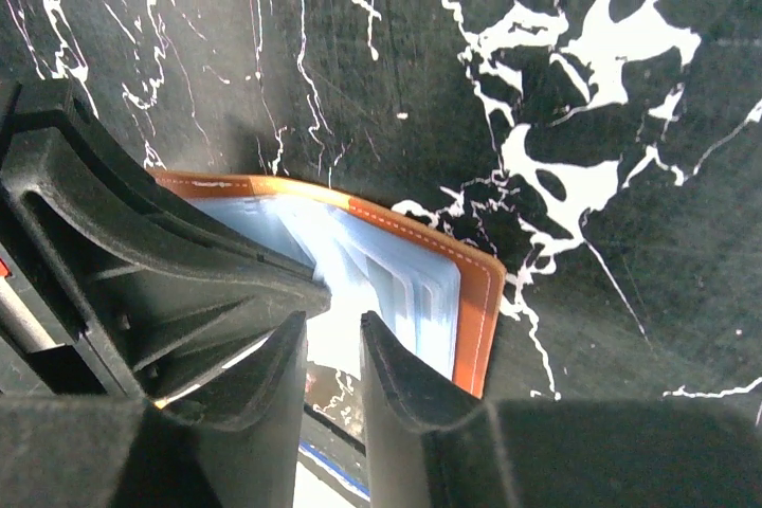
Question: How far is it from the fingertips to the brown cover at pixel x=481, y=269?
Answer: 4.9 centimeters

